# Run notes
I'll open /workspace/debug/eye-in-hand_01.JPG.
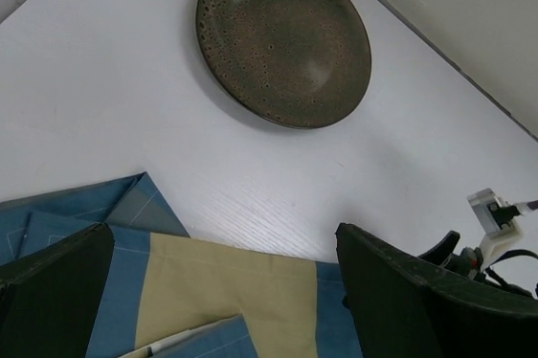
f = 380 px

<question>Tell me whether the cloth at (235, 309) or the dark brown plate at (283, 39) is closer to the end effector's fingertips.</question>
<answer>The cloth.</answer>
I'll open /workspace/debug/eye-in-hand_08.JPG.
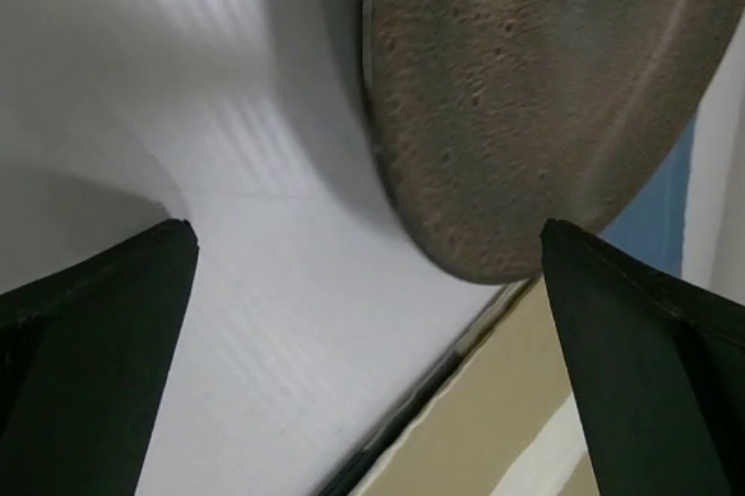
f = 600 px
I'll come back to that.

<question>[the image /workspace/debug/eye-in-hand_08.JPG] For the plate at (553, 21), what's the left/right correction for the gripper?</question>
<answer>0.065 m to the right.</answer>
